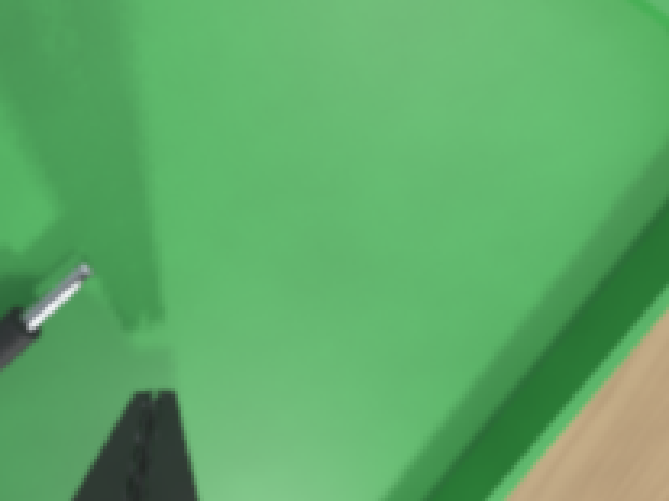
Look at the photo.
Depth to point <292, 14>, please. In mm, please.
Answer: 134 millimetres
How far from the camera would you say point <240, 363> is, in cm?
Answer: 17.0 centimetres
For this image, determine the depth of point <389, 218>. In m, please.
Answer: 0.160 metres
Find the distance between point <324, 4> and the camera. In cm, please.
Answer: 13.4 centimetres
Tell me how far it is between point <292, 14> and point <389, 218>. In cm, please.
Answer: 4.8 centimetres
